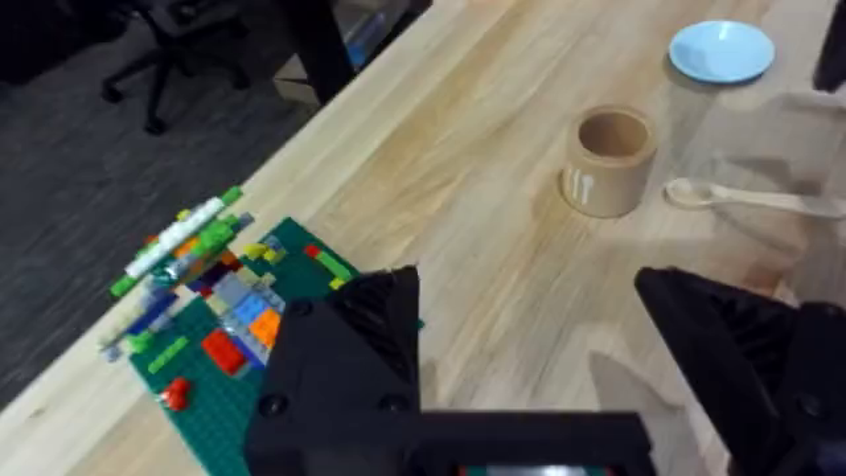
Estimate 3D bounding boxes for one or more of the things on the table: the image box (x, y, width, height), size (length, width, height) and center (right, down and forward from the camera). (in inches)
1. brown cup: [560, 106, 97, 112]; [2.3, 2.1, 2.3]; [5.1, -2.0, 13.6] in

